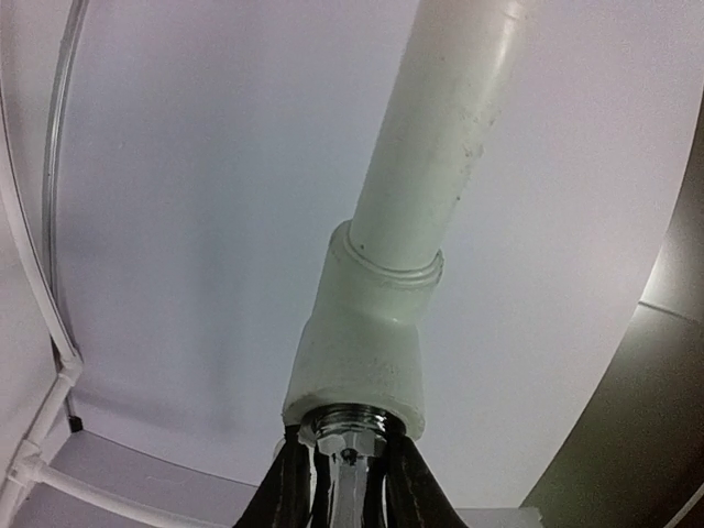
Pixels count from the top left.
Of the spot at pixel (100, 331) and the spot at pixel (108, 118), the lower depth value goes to the spot at pixel (108, 118).
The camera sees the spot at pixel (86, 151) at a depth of 41.4cm.
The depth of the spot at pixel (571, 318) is 50.9cm.
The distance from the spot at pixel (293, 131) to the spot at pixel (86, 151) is 28.7cm.
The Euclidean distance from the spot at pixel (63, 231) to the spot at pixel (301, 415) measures 54.5cm.
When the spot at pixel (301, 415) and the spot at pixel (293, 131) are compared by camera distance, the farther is the spot at pixel (293, 131).
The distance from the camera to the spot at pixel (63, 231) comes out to 44.9cm.
